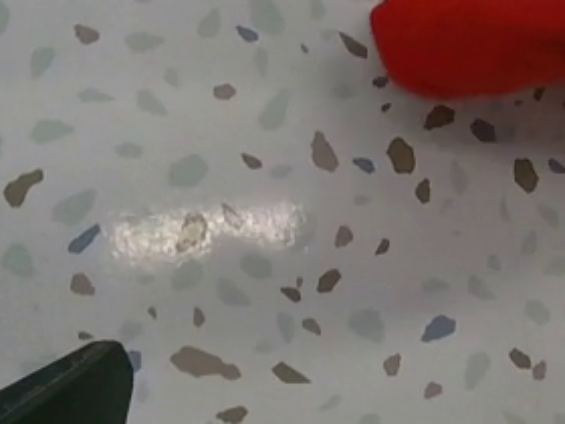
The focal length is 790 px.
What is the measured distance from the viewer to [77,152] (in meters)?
0.363

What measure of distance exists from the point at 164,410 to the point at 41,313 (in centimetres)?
6.6

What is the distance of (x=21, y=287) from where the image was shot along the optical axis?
0.349 metres

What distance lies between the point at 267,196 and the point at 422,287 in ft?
0.291

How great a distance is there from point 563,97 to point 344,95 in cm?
12.8

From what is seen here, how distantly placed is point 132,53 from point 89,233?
8.5cm

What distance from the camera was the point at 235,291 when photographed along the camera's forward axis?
1.205ft

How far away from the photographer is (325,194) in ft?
1.259

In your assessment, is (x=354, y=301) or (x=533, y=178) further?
(x=533, y=178)

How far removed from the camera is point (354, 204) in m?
0.386

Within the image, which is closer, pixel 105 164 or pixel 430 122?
pixel 105 164

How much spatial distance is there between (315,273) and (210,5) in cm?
13.8

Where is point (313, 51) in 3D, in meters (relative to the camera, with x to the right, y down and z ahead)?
(0.016, -0.079, 0.394)

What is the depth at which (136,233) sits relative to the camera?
0.363 metres

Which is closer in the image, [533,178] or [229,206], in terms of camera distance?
[229,206]

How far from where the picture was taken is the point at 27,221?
13.95 inches

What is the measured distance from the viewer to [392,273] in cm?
38.4

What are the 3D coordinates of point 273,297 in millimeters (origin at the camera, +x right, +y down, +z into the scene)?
(-3, 40, 370)

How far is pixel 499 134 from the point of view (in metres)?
0.409

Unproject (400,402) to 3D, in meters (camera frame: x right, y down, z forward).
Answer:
(0.057, 0.092, 0.374)

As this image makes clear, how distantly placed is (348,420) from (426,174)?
0.128 meters
